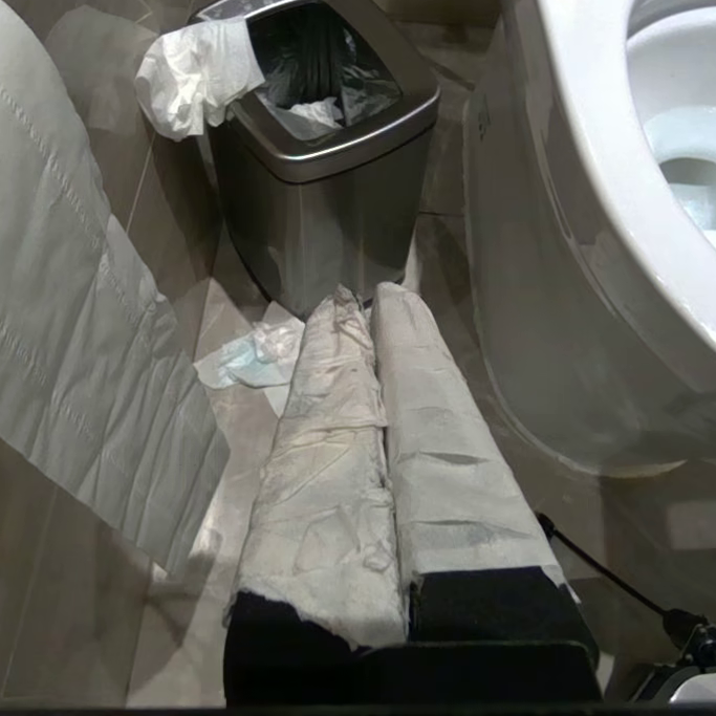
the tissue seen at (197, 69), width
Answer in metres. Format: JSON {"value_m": 0.105}
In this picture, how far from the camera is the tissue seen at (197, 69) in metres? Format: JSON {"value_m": 0.584}
